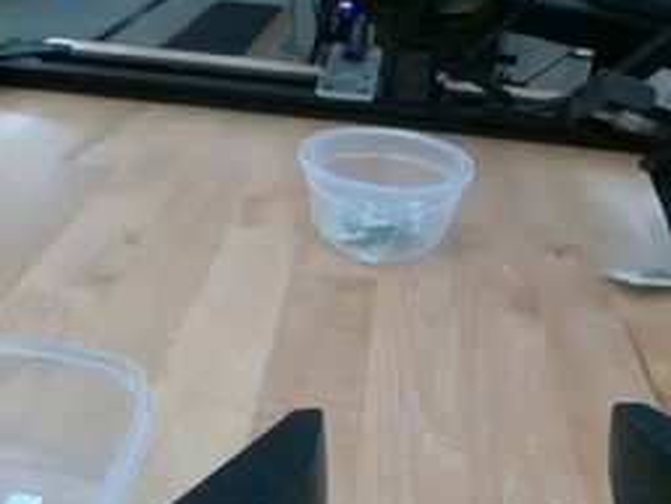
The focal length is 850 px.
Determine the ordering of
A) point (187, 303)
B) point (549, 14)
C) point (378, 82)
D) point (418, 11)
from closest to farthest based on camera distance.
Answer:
point (187, 303)
point (418, 11)
point (378, 82)
point (549, 14)

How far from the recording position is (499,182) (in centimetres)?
64.8

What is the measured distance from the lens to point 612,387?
41.2cm

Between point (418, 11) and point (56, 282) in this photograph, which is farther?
point (418, 11)

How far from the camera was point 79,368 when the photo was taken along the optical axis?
1.307 feet

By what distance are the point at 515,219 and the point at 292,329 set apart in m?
0.218

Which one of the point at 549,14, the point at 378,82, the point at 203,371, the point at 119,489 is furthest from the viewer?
the point at 549,14

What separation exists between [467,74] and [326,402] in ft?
1.471

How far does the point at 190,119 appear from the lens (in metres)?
0.726

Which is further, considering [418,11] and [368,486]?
[418,11]

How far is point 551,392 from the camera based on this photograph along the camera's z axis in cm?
40.4

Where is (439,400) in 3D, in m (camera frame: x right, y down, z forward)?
(0.049, 0.070, 0.394)

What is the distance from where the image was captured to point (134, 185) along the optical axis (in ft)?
1.945

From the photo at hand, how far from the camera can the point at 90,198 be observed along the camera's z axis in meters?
0.570

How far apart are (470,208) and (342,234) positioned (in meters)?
0.123

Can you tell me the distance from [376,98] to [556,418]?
16.80 inches

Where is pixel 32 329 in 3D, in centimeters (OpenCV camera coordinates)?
(-14.9, 3.8, 42.6)

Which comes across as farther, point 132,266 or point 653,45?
point 653,45

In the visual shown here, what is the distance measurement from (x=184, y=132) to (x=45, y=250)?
0.218 m

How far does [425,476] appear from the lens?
1.135 ft

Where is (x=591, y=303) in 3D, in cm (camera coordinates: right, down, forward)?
(14.9, 3.0, 48.6)

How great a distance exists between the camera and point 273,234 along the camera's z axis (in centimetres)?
54.0

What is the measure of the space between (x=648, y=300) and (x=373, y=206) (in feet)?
0.567
